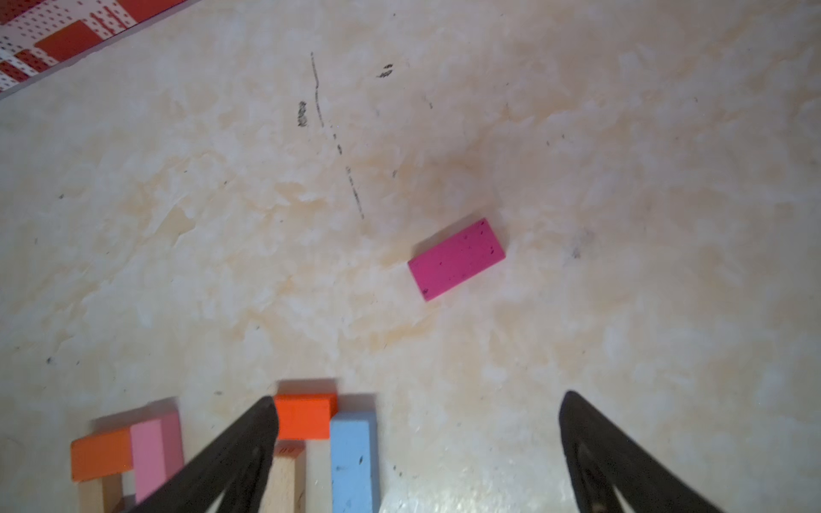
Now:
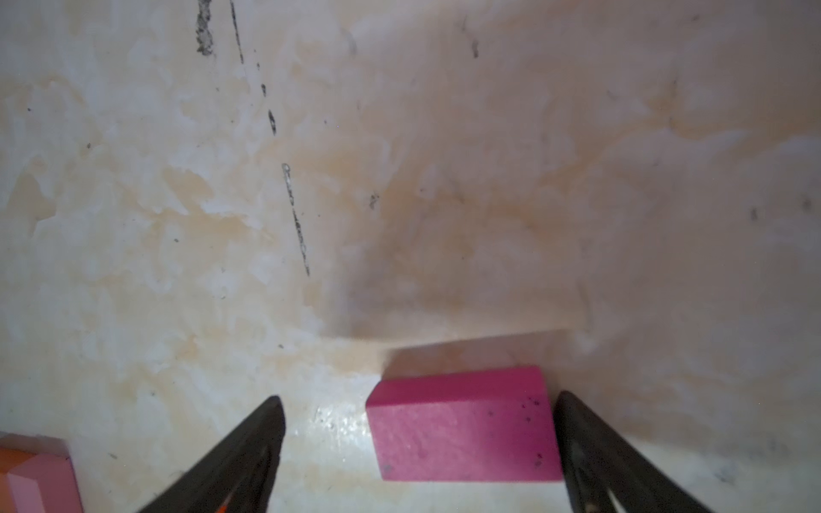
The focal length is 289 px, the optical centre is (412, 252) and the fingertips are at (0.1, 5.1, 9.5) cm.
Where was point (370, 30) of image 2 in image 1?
[385, 105]
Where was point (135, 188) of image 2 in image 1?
[255, 198]
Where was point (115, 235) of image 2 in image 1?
[239, 228]
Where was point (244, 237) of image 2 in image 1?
[324, 208]
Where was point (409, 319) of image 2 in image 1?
[420, 225]
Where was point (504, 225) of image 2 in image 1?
[456, 170]
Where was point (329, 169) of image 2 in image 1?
[371, 164]
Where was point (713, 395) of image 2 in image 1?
[558, 218]
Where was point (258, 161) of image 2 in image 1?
[332, 168]
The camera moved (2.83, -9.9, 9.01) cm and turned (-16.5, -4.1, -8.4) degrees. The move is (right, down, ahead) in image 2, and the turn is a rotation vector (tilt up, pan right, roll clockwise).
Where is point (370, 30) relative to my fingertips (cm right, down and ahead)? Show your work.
In image 1: (385, 105)
Lens distortion: small
Corrected for the turn = (385, 105) rotated by (16.5, 4.1, 8.4) degrees = (436, -23)
Shift in x = 436 - 370 = 66 px
Pixels from centre = 436 - 412 = 24 px
Depth = (focal length · move right - pixels from centre · move ahead) / shift = (289 · 2.83 - 24 · 9.01) / 66 = (817.87 - 216.24) / 66 = 601.63 / 66 = 9.1 cm
Right of the camera ≈ -1.3 cm
Down from the camera ≈ -6.5 cm
From the fingertips = (right, down, depth) - fingertips = (-1.3, -6.5, 9.1) - (0.1, 5.1, 9.5) = (-1.4, -11.6, -0.4) cm
Between the fingers? no
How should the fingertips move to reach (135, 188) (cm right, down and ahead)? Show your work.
In image 1: (255, 198)
Lens distortion: small
Corrected for the turn = (255, 198) rotated by (16.5, 4.1, 8.4) degrees = (281, 85)
Shift in x = 281 - 135 = 146 px
Pixels from centre = 281 - 412 = -131 px
Depth = (focal length · move right - pixels from centre · move ahead) / shift = (289 · 2.83 - (-131) · 9.01) / 146 = (817.87 - (-1180.31)) / 146 = 1998.18 / 146 = 13.7 cm
Right of the camera ≈ -13.2 cm
Down from the camera ≈ -2.8 cm
From the fingertips = (right, down, depth) - fingertips = (-13.2, -2.8, 13.7) - (0.1, 5.1, 9.5) = (-13.3, -7.9, 4.2) cm
Between the fingers? no
